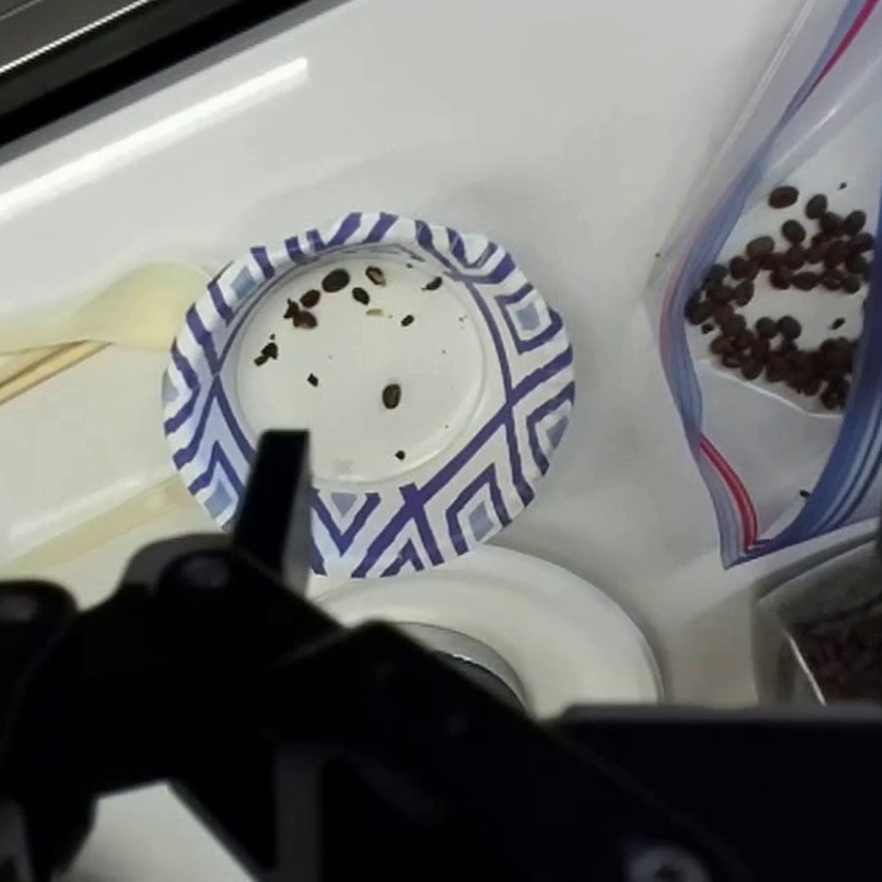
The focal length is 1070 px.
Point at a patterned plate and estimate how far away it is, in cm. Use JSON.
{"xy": [376, 334], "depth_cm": 41.3}
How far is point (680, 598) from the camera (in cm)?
48.5
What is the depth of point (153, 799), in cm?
51.2
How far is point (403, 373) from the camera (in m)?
0.421
